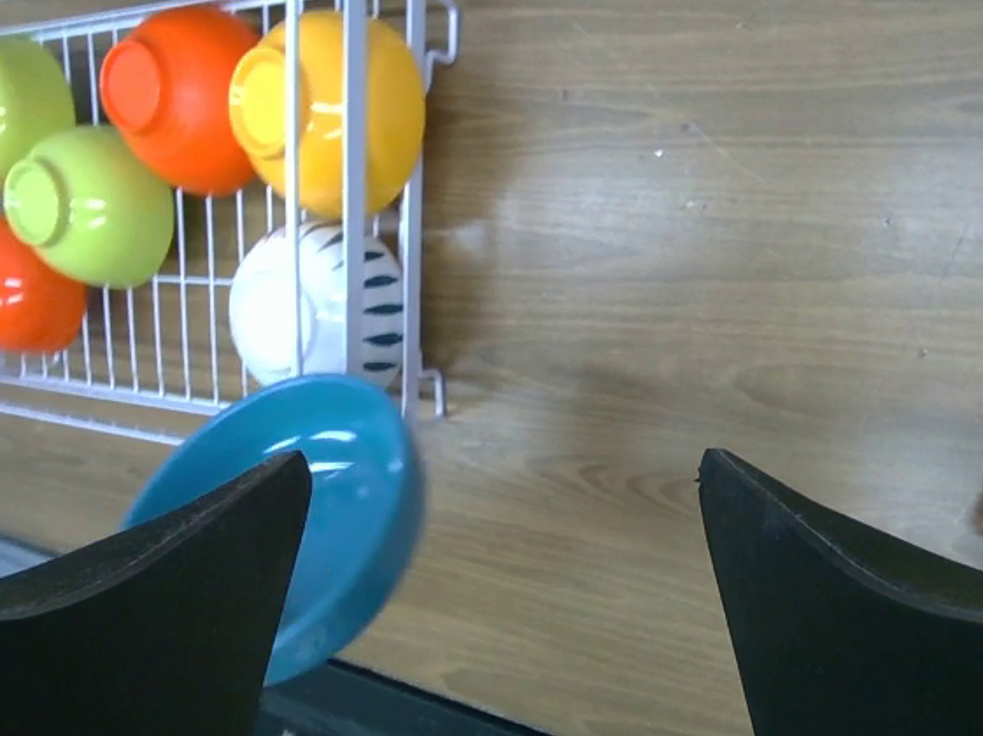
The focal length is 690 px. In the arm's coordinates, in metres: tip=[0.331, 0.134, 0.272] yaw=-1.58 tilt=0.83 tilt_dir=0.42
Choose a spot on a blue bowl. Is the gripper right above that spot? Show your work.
Blue bowl: pixel (351, 573)
Spot straight below the gripper: (706, 353)
Gap right in the image ≈ -0.059 m
Gap up in the image ≈ -0.043 m
Image right, in the arm's axes = (cos(yaw), sin(yaw)) = (cos(-1.58), sin(-1.58)) = (-0.009, -1.000)
Image up, in the arm's axes = (-sin(yaw), cos(yaw)) = (1.000, -0.009)
Move = gap right · image right + gap up · image up = -0.059 · (-0.009, -1.000) + (-0.043) · (1.000, -0.009) = (-0.042, 0.059) m
New position = tip + move = (0.331, 0.134) + (-0.042, 0.059) = (0.289, 0.193) m
Distance to move = √((-0.042)² + 0.059²) = 0.072 m
Lined up (within 0.02 m)? 0.072 ≥ 0.02, so no
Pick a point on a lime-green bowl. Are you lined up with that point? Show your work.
Lime-green bowl: pixel (81, 200)
Spot straight below the gripper: (706, 353)
Gap right in the image ≈ -0.365 m
Gap up in the image ≈ 0.094 m
Image right, in the arm's axes = (cos(yaw), sin(yaw)) = (cos(-1.58), sin(-1.58)) = (-0.009, -1.000)
Image up, in the arm's axes = (-sin(yaw), cos(yaw)) = (1.000, -0.009)
Move = gap right · image right + gap up · image up = -0.365 · (-0.009, -1.000) + 0.094 · (1.000, -0.009) = (0.097, 0.364) m
New position = tip + move = (0.331, 0.134) + (0.097, 0.364) = (0.428, 0.498) m
Distance to move = √(0.097² + 0.364²) = 0.377 m
Lined up (within 0.02 m)? 0.377 ≥ 0.02, so no
